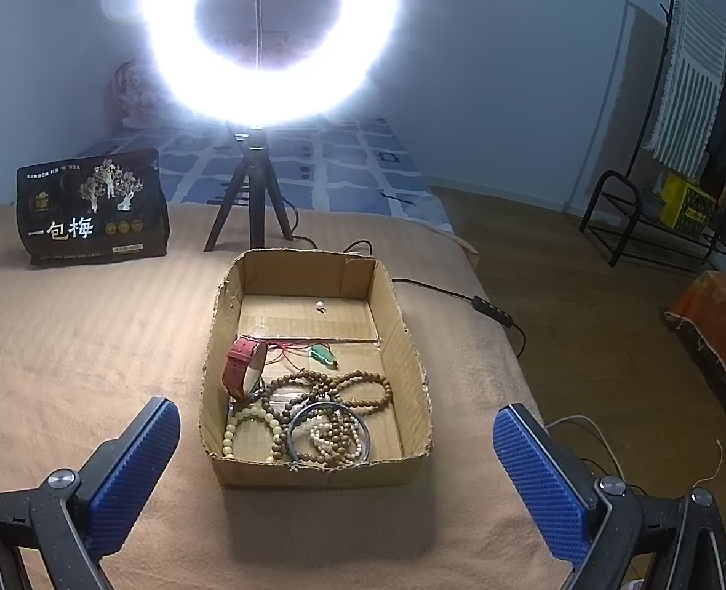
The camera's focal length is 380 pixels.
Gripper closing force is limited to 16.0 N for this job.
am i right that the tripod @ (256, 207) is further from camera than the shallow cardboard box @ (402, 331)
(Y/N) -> Y.
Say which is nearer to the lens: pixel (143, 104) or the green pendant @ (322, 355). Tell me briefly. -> the green pendant @ (322, 355)
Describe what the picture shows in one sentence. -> A gripper with blue pads faces an open cardboard box of beaded jewelry and a red-strapped watch on a tan cloth, with a lit ring light on a tripod and a black bag behind it.
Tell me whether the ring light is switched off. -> No, it is lit.
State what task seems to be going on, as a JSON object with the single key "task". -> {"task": "picking up or sorting jewelry in a cardboard box"}
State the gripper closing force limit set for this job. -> 16.0 N
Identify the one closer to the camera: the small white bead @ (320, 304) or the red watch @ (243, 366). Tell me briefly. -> Looks like the red watch.
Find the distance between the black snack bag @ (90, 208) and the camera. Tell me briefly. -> The black snack bag @ (90, 208) sits about 418 millimeters away.
